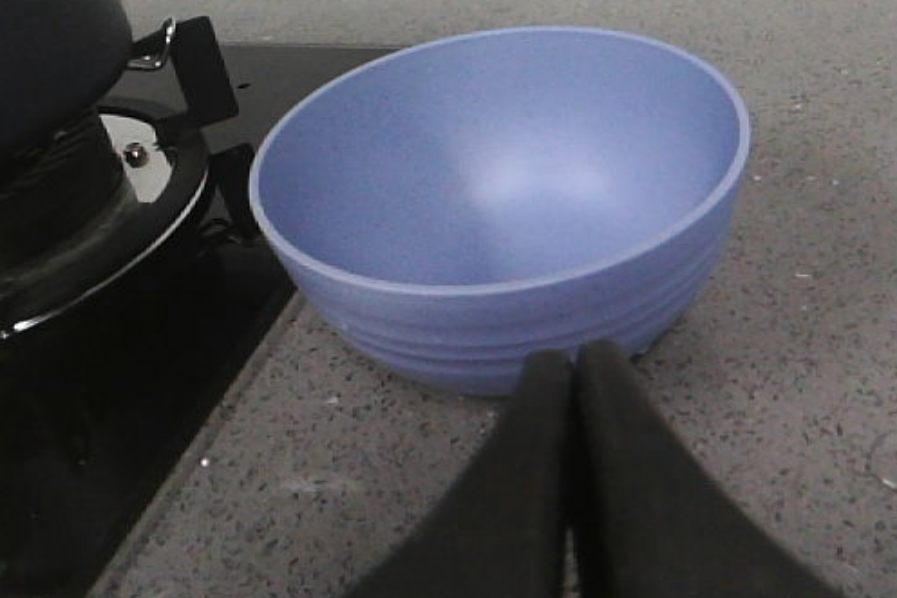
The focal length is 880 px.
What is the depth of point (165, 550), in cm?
24.2
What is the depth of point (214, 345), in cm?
30.4
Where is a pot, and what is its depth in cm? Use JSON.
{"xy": [60, 22], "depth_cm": 30.6}
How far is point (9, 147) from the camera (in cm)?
29.8
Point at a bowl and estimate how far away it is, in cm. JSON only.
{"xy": [483, 199], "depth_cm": 33.0}
